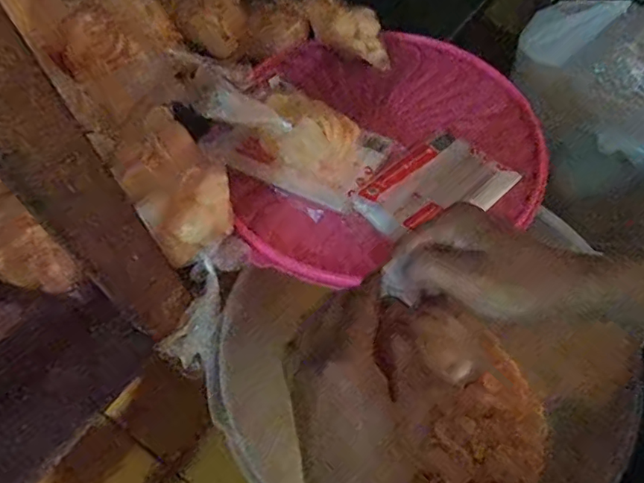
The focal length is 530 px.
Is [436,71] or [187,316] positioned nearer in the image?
[187,316]

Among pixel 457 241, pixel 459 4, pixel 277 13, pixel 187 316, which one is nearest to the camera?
pixel 457 241

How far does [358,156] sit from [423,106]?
4.80 inches

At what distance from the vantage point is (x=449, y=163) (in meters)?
0.500

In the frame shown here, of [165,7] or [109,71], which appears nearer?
[109,71]

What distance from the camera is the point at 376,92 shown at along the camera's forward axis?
579 millimetres

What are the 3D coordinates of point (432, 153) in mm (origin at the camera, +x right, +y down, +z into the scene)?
(111, -88, 510)

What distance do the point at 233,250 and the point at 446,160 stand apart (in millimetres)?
216

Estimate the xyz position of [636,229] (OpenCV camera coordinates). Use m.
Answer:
(0.471, -0.018, 0.729)

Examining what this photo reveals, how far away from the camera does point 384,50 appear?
584 mm

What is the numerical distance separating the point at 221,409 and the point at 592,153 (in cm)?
59.6

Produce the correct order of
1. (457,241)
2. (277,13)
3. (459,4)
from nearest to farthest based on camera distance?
(457,241) < (277,13) < (459,4)

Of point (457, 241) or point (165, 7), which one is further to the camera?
point (165, 7)

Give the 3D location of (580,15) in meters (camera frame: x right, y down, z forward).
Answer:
(0.340, -0.299, 0.641)

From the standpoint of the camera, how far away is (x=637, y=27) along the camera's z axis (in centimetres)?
61.0

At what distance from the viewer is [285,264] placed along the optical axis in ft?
1.548

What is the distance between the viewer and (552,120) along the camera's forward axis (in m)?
0.720

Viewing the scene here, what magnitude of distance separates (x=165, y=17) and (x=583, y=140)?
0.556 metres

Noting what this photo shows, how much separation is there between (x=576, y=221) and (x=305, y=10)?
51.2 centimetres

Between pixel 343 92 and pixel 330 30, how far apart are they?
0.066m

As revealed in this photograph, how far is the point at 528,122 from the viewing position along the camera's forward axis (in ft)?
1.764

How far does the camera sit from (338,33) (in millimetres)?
569

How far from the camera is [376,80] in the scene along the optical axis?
22.85 inches
